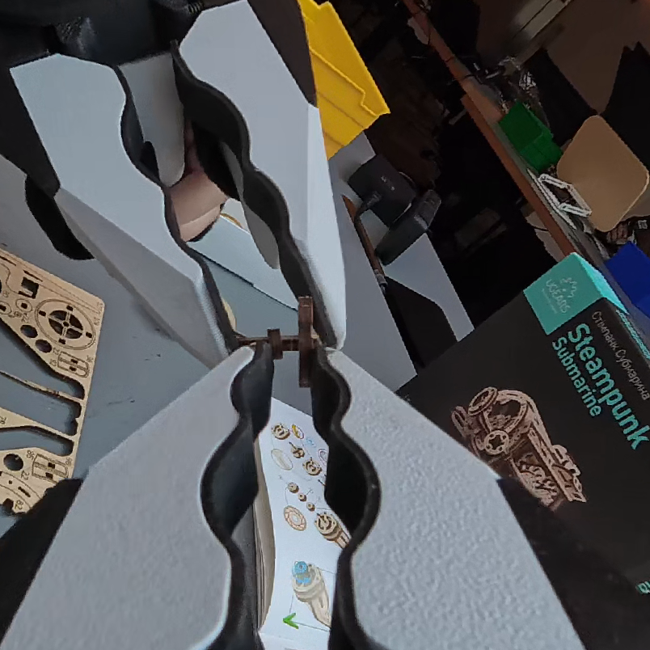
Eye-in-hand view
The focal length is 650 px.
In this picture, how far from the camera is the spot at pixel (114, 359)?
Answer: 32.9 cm.
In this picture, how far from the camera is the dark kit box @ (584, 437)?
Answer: 37.5 cm.
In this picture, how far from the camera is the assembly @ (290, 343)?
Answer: 15.9 cm.
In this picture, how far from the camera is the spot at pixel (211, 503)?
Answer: 9.0 cm.
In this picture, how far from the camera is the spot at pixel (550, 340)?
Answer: 41.4 cm.
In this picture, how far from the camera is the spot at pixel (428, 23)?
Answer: 262.5 cm.
